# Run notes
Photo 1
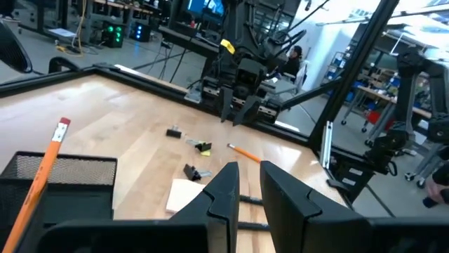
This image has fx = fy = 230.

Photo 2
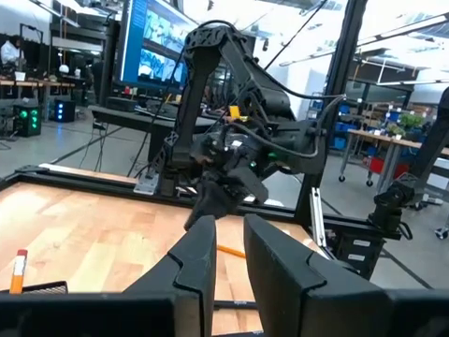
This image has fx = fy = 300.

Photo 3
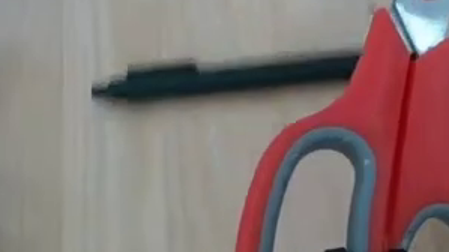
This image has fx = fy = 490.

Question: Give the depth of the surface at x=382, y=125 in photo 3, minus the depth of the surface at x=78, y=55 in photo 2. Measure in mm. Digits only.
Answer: -4820

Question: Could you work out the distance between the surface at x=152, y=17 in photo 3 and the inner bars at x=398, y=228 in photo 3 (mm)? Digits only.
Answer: 143

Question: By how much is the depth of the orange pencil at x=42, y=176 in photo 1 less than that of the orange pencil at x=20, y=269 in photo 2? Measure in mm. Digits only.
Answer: 56

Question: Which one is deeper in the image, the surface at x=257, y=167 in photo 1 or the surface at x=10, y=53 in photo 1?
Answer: surface at x=257, y=167 in photo 1

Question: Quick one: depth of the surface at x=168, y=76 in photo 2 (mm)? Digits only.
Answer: 1558

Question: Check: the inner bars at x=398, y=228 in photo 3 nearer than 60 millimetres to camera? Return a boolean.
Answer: false

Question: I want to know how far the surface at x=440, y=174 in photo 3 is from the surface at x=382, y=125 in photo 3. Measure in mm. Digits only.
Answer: 18

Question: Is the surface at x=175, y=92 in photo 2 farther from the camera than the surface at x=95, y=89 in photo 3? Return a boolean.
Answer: true

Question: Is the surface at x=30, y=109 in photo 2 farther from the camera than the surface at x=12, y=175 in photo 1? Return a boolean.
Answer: true

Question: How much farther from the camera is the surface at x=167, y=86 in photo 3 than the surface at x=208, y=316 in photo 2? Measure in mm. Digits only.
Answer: 118

